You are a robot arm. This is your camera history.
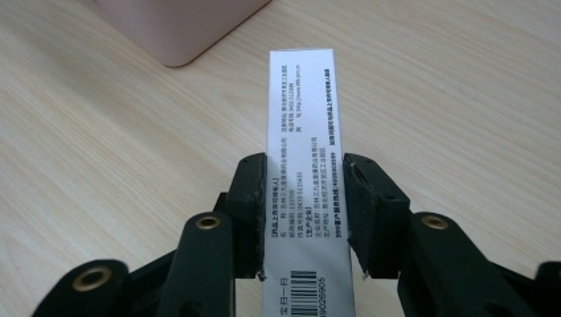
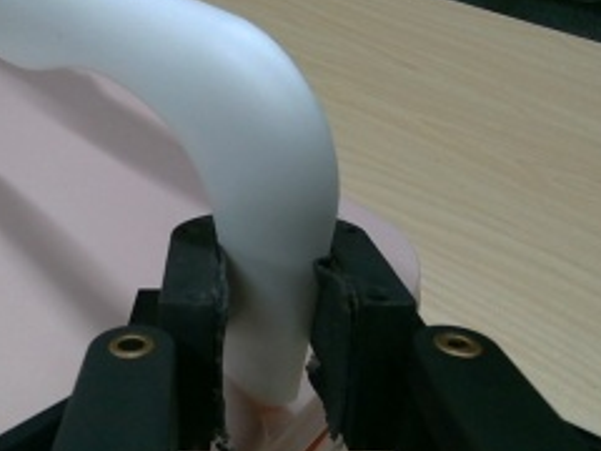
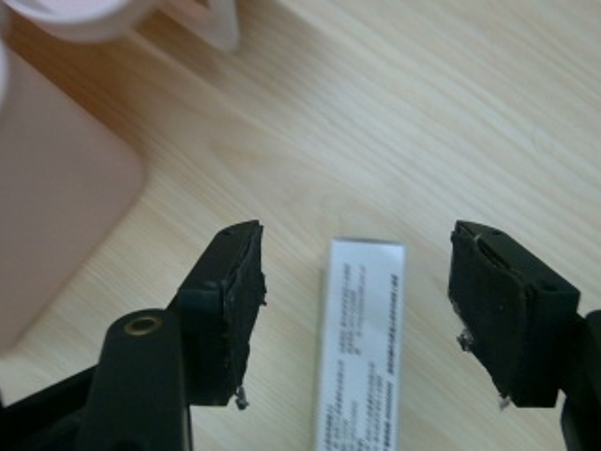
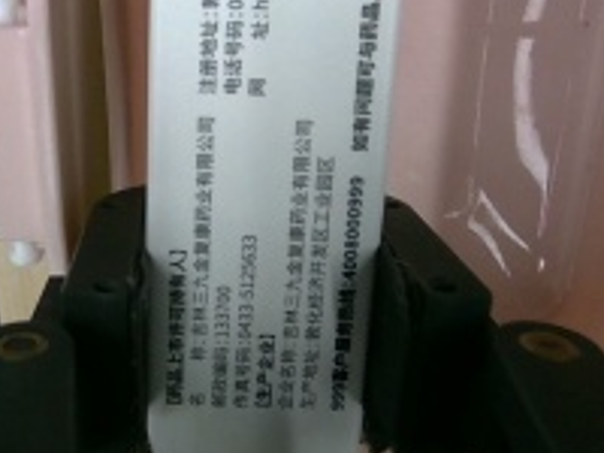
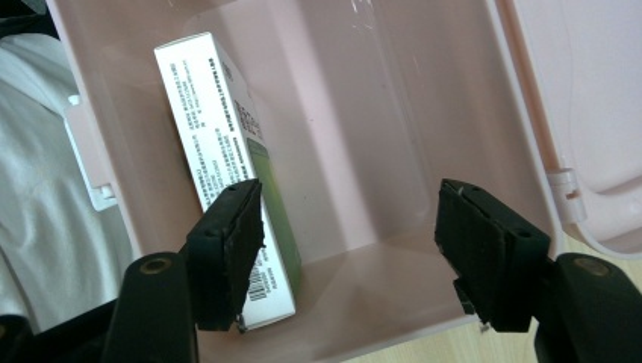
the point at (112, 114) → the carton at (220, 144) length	4.5 cm
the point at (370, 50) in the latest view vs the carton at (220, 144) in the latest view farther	The point at (370, 50) in the latest view
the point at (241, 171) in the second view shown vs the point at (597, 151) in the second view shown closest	The point at (241, 171) in the second view shown
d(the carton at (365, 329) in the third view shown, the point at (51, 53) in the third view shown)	26.2 cm
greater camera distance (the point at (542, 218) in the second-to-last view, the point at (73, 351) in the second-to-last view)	The point at (542, 218) in the second-to-last view
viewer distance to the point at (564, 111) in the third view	25.5 cm
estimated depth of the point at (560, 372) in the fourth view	7.2 cm
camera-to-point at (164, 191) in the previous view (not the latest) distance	8.1 cm
